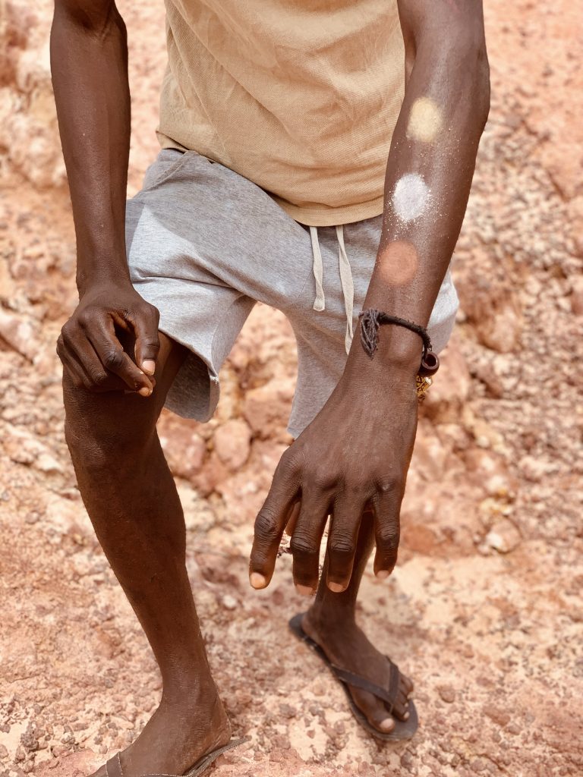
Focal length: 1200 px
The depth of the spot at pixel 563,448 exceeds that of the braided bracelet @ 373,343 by 1.02 m.
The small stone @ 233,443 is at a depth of 1.99 m.
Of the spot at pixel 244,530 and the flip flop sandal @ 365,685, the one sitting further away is the spot at pixel 244,530.
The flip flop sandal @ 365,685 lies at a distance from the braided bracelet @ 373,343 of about 0.64 m.
